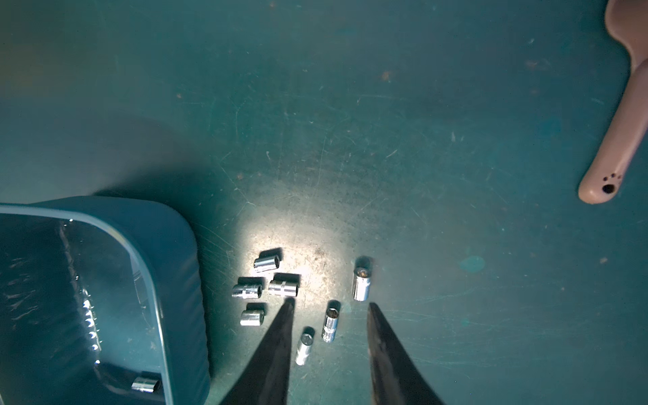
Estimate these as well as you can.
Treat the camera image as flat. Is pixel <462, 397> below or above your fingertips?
Below
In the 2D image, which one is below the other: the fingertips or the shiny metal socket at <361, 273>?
The fingertips
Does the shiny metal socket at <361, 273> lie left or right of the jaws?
Right
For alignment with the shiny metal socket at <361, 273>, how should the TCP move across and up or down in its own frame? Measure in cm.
Right by 3.3 cm and down by 5.8 cm
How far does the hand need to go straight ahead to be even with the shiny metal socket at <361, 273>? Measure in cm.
8.8 cm
